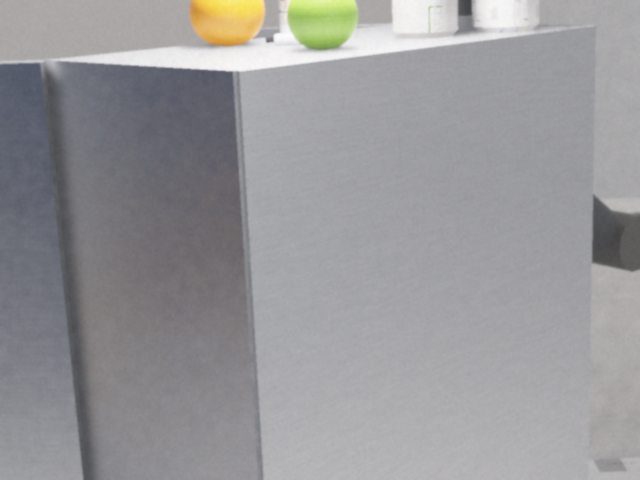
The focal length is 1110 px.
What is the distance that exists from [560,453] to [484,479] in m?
0.138

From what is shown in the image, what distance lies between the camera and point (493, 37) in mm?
1055

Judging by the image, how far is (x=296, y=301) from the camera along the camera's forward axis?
0.905 m

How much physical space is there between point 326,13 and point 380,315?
0.878 ft

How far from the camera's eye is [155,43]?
4193 mm

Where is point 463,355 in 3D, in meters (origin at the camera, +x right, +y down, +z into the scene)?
(0.139, 0.112, 1.076)

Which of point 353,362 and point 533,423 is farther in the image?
point 533,423

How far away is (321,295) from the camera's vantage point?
0.925 metres

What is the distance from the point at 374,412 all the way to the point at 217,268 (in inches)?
8.37

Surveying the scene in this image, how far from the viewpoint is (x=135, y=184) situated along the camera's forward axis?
0.951 m

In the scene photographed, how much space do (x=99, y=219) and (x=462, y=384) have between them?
382mm

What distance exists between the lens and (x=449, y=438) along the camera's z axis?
107.9 cm

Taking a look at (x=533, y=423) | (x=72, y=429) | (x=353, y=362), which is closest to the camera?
(x=353, y=362)

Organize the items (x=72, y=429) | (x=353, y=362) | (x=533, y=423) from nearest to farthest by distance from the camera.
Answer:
1. (x=353, y=362)
2. (x=72, y=429)
3. (x=533, y=423)

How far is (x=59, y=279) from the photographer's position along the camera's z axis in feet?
3.465

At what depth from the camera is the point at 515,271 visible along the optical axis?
1117 millimetres

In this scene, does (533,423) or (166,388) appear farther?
(533,423)

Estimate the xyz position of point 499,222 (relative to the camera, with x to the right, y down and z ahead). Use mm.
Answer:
(175, -17, 1086)

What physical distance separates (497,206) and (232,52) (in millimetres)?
296

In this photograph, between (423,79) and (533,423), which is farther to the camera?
(533,423)

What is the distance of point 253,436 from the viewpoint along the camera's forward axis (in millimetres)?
901

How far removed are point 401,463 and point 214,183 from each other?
338 millimetres

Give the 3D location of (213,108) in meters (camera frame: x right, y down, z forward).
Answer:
(-0.082, -0.101, 0.854)
